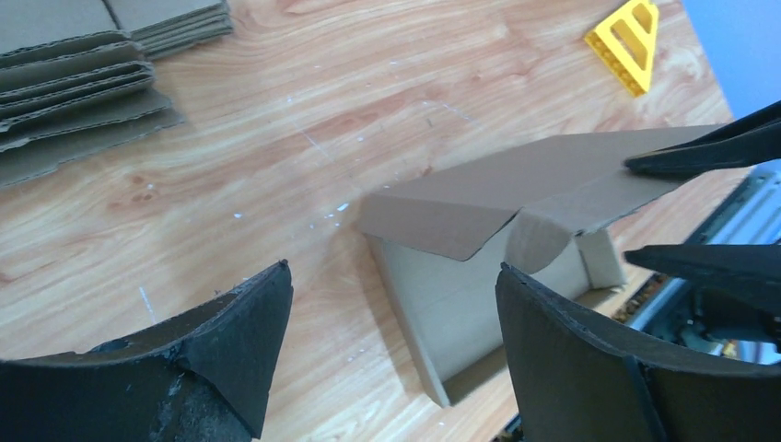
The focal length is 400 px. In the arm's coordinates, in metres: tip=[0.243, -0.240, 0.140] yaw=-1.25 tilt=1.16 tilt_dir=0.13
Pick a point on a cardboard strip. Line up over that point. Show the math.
Cardboard strip: pixel (28, 163)
Spot straight below the gripper: (313, 290)
Gap right in the picture ≈ -0.140 m
Gap up in the picture ≈ 0.047 m
Picture right, in the arm's axes = (cos(yaw), sin(yaw)) = (cos(-1.25), sin(-1.25)) = (0.315, -0.949)
Picture up, in the arm's axes = (-sin(yaw), cos(yaw)) = (0.949, 0.315)
Move = gap right · picture right + gap up · picture up = -0.140 · (0.315, -0.949) + 0.047 · (0.949, 0.315) = (0.001, 0.148) m
Goal = tip + move = (0.243, -0.240) + (0.001, 0.148) = (0.244, -0.092) m
Length of the move = √(0.001² + 0.148²) = 0.148 m
Lined up before the move (within 0.02 m)? 0.148 ≥ 0.02, so no
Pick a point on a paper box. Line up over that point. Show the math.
Paper box: pixel (524, 204)
Spot straight below the gripper: (313, 290)
Gap right in the picture ≈ 0.054 m
Gap up in the picture ≈ 0.029 m
Picture right, in the arm's axes = (cos(yaw), sin(yaw)) = (cos(-1.25), sin(-1.25)) = (0.315, -0.949)
Picture up, in the arm's axes = (-sin(yaw), cos(yaw)) = (0.949, 0.315)
Move = gap right · picture right + gap up · picture up = 0.054 · (0.315, -0.949) + 0.029 · (0.949, 0.315) = (0.045, -0.042) m
Goal = tip + move = (0.243, -0.240) + (0.045, -0.042) = (0.288, -0.282) m
Length of the move = √(0.045² + (-0.042)²) = 0.062 m
Lined up before the move (within 0.02 m)? 0.062 ≥ 0.02, so no
